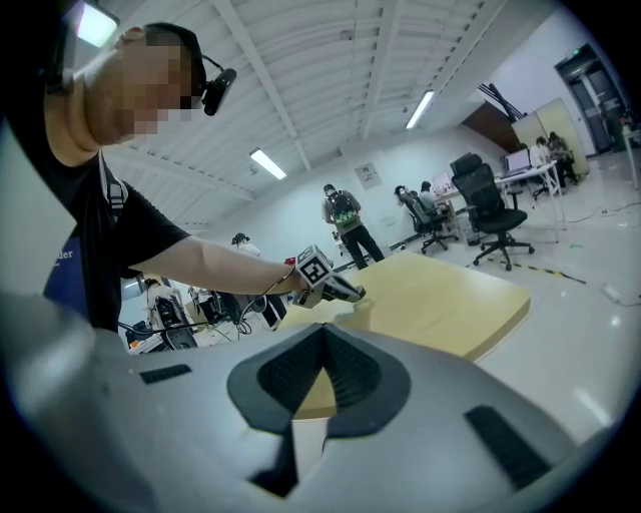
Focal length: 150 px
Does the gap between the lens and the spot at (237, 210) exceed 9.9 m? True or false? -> False
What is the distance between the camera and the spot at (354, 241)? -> 2.36 m
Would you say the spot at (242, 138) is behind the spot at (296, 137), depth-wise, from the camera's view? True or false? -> False
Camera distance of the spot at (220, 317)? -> 3.87 m
